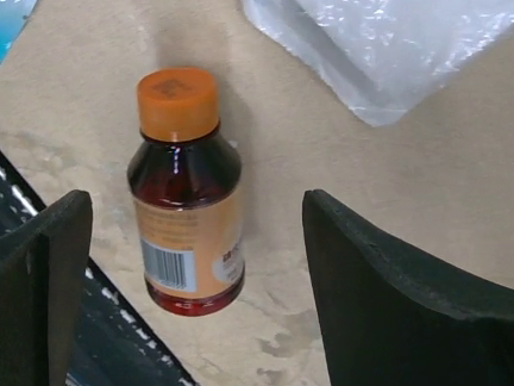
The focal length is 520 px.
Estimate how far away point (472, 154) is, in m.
0.213
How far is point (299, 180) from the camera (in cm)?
22.8
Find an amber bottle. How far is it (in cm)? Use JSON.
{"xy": [186, 197], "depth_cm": 18.5}
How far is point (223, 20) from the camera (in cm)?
19.2
